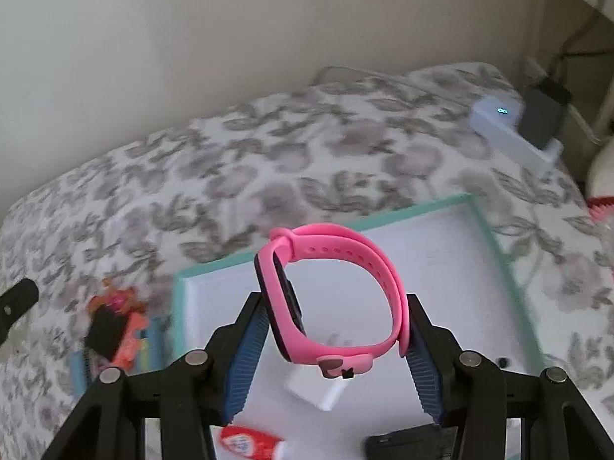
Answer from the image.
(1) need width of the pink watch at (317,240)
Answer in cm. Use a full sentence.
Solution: Side to side, the width of the pink watch at (317,240) is about 4.8 cm.
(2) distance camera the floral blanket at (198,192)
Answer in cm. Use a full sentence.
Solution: The distance from the camera to the floral blanket at (198,192) is 35.7 cm.
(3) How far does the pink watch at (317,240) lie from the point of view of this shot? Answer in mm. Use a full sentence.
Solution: The depth of the pink watch at (317,240) is 117 mm.
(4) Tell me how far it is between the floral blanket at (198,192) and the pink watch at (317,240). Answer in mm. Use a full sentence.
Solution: As the crow flies, the floral blanket at (198,192) to the pink watch at (317,240) is 290 mm.
